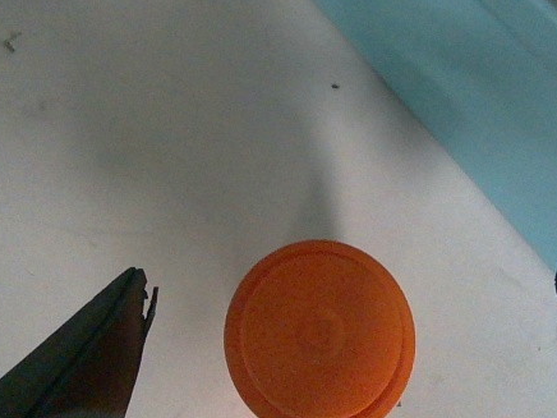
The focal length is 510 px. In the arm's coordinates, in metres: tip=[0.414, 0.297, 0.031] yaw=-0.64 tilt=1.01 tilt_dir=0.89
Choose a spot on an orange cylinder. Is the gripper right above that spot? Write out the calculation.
Orange cylinder: at (321, 336)
Where the gripper would land: (316, 297)
Error right in the picture ≈ 0.002 m
Error up in the picture ≈ -0.009 m
Picture right, in the arm's axes = (cos(yaw), sin(yaw)) = (cos(-0.64), sin(-0.64)) = (0.802, -0.597)
Picture up, in the arm's axes = (-sin(yaw), cos(yaw)) = (0.597, 0.802)
Move = error right × picture right + error up × picture up = 0.002 × (0.802, -0.597) + (-0.009) × (0.597, 0.802) = (-0.004, -0.008) m
Target = tip + move = (0.414, 0.297) + (-0.004, -0.008) = (0.410, 0.289) m
Distance to move = √((-0.004)² + (-0.008)²) = 0.009 m
Lined up (within 0.02 m)? 0.009 < 0.02, so yes
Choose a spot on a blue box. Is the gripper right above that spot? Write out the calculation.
Blue box: at (495, 100)
Where the gripper would land: (316, 297)
Error right in the picture ≈ 0.066 m
Error up in the picture ≈ 0.074 m
Picture right, in the arm's axes = (cos(yaw), sin(yaw)) = (cos(-0.64), sin(-0.64)) = (0.802, -0.597)
Picture up, in the arm's axes = (-sin(yaw), cos(yaw)) = (0.597, 0.802)
Move = error right × picture right + error up × picture up = 0.066 × (0.802, -0.597) + 0.074 × (0.597, 0.802) = (0.097, 0.020) m
Target = tip + move = (0.414, 0.297) + (0.097, 0.020) = (0.511, 0.317) m
Distance to move = √(0.097² + 0.020²) = 0.099 m
Lined up (within 0.02 m)? 0.099 ≥ 0.02, so no
